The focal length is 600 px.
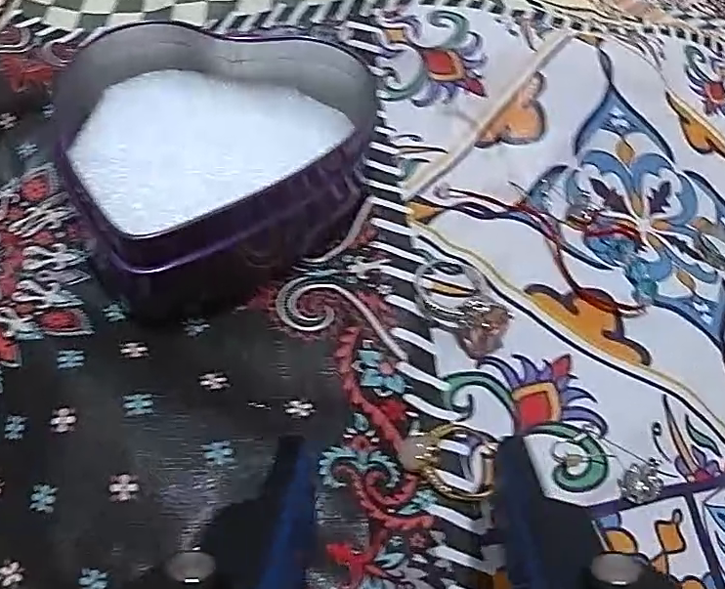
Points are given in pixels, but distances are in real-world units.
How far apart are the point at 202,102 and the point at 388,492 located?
130 millimetres

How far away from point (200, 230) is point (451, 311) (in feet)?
0.238

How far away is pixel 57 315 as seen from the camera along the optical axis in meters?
0.146

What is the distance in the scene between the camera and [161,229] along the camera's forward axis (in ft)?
0.429

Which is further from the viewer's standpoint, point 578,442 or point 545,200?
point 545,200

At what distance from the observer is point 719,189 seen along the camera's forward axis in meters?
0.221

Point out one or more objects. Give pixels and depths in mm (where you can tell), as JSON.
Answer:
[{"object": "stone ring", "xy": [470, 313]}, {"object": "purple heart-shaped tin", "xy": [209, 164], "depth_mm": 163}, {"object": "small gold ring", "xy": [453, 462]}]

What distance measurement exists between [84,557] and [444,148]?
17.3 centimetres

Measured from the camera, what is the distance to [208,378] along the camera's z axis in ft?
0.473

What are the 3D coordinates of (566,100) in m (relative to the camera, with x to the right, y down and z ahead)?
(0.079, -0.077, 0.217)

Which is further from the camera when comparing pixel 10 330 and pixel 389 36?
pixel 389 36

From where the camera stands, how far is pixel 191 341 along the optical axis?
0.495 feet

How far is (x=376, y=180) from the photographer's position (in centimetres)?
19.8

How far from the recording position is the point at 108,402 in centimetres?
13.1

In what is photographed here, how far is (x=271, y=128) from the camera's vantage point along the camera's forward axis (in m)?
0.176

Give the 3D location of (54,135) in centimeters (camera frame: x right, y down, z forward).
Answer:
(-8.6, -4.4, 14.8)

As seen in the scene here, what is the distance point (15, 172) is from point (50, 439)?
10.4 cm

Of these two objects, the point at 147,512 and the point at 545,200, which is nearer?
the point at 147,512
